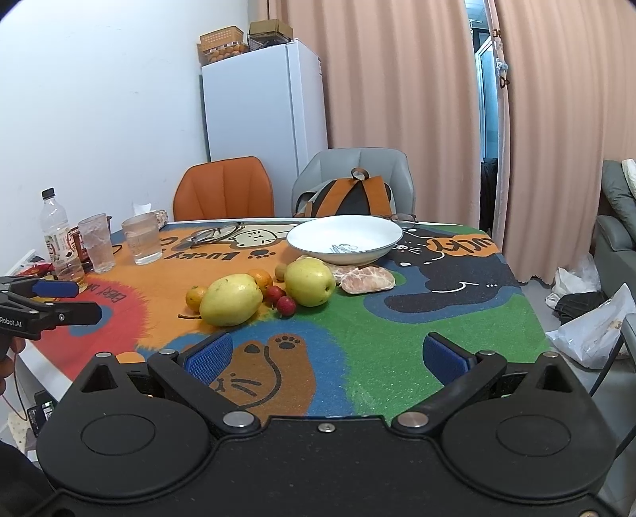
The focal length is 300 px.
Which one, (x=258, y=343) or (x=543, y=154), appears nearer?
(x=258, y=343)

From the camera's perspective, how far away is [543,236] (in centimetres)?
151.0

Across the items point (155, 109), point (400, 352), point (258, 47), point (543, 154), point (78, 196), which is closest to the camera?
point (400, 352)

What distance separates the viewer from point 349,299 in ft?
1.292

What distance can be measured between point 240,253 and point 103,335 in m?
0.314

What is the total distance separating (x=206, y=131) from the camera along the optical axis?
54.78 inches

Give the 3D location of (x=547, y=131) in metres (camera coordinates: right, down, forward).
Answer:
(1.301, -0.767, 1.244)

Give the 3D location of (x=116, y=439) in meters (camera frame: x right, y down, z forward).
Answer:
(-0.042, 0.036, 0.040)

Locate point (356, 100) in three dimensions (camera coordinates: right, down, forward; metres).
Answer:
(0.182, -0.948, 1.545)

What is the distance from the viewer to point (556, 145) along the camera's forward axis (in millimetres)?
1262

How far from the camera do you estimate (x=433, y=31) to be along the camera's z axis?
1219mm

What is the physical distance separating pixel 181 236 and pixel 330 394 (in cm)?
64.5

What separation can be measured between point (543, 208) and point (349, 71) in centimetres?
143.6

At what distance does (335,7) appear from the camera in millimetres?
1305

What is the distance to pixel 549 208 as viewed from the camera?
143.0cm

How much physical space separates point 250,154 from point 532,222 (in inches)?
66.11

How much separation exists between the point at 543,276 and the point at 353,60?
6.052ft

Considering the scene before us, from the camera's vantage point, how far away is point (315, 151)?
4.670 ft

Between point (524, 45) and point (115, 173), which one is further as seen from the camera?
point (524, 45)

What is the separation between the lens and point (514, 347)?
267 millimetres

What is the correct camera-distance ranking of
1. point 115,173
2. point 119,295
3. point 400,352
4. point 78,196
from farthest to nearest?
point 115,173
point 78,196
point 119,295
point 400,352

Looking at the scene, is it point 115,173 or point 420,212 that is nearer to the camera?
point 115,173

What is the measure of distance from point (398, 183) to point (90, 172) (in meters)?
1.102
